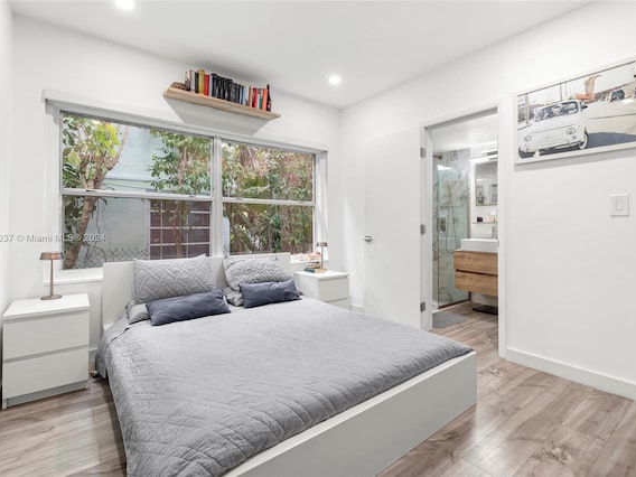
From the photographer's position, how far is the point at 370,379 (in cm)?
153

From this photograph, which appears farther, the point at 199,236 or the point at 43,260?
the point at 199,236

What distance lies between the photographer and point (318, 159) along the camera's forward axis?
14.3 ft

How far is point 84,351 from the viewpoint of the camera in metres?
2.27

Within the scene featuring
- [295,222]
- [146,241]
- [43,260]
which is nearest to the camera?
[43,260]

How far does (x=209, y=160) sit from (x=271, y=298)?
1607mm

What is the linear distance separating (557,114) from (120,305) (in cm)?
365

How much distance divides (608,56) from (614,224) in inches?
44.1

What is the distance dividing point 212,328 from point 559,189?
2.65 m

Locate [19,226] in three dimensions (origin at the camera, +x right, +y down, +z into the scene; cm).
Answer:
(-218, -9, 248)

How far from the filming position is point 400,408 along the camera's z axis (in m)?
1.57

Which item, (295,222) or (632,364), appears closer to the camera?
(632,364)

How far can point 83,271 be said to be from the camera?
9.25ft

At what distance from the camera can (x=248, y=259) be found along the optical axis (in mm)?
3210

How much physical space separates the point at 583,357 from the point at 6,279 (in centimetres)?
406

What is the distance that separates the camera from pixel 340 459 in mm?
1336

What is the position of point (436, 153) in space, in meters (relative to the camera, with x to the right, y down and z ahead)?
(1.77, -1.27, 5.04)

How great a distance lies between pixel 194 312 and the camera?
2432 mm

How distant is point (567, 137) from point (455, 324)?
2196 mm

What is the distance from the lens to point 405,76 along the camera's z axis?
348 cm

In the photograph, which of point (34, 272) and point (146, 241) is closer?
point (34, 272)

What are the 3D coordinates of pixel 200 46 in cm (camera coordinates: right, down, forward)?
(-101, -166, 291)

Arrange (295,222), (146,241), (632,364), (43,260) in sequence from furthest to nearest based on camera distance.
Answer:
(295,222), (146,241), (43,260), (632,364)
